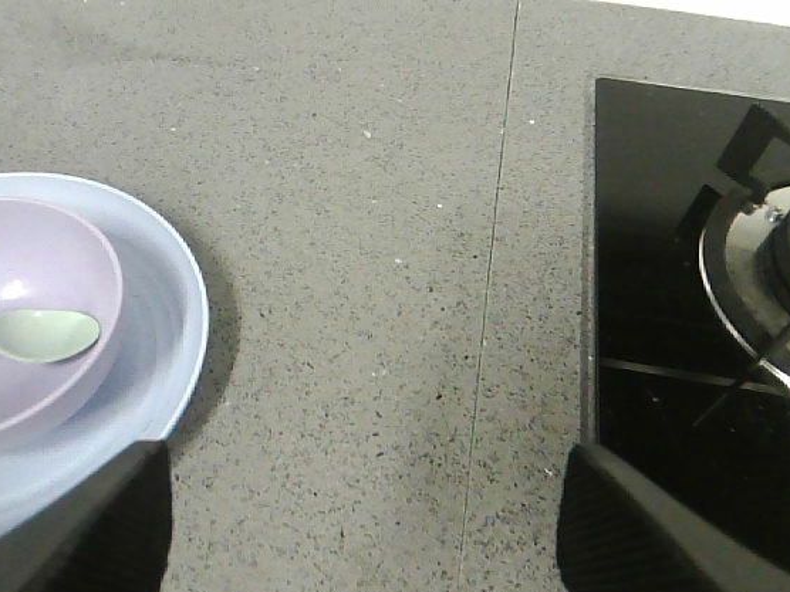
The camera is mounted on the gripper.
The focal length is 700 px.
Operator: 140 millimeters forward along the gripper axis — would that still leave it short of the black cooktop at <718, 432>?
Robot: yes
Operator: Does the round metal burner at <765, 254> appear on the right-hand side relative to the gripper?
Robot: yes
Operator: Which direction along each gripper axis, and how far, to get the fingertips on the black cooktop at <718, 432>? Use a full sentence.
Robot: The TCP reaches the black cooktop at <718, 432> after a tool-frame translation of 18 centimeters to the right, 11 centimeters down and 21 centimeters forward.
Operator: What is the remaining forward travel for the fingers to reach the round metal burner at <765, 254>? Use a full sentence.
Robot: The approach depth from the fingertips to the round metal burner at <765, 254> is about 29 centimeters.
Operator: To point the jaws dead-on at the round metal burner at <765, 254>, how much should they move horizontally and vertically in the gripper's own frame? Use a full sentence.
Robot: To center the round metal burner at <765, 254> on the tool axis, the gripper moves 23 centimeters to the right and 4 centimeters down.
